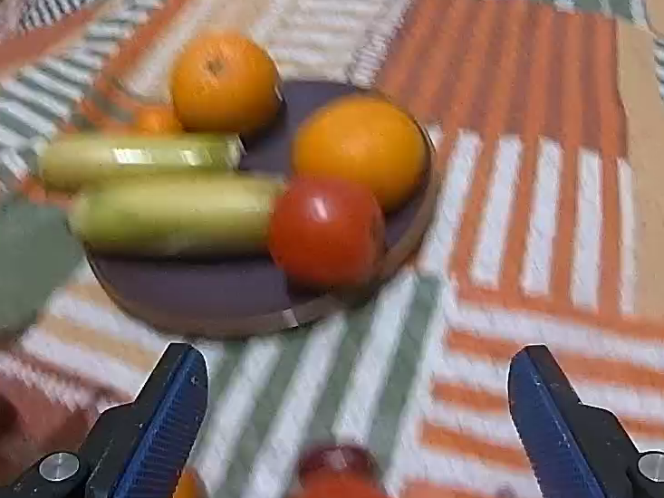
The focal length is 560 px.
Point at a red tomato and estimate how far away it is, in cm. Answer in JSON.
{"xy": [327, 225], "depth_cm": 21.8}
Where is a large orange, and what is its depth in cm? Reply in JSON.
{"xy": [222, 82], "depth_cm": 30.8}
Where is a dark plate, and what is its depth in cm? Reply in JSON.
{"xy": [236, 295], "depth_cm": 25.4}
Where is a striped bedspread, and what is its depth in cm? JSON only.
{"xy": [630, 213], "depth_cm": 27.0}
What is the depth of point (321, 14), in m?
0.44
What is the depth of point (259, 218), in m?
0.26
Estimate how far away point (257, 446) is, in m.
0.20
